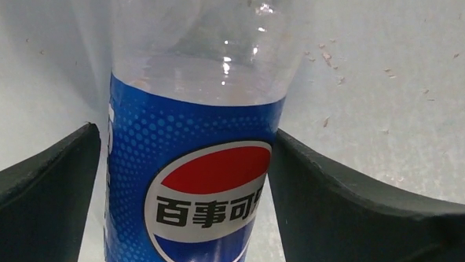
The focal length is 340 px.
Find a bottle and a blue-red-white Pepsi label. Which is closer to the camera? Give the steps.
Bottle: at (206, 38), depth ≈ 13.8 cm
Blue-red-white Pepsi label: at (190, 149), depth ≈ 11.0 cm
Compare the depths: 11.0 < 13.8
Closer: blue-red-white Pepsi label
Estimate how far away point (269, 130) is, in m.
0.122
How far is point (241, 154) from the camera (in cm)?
11.4
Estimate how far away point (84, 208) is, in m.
0.129
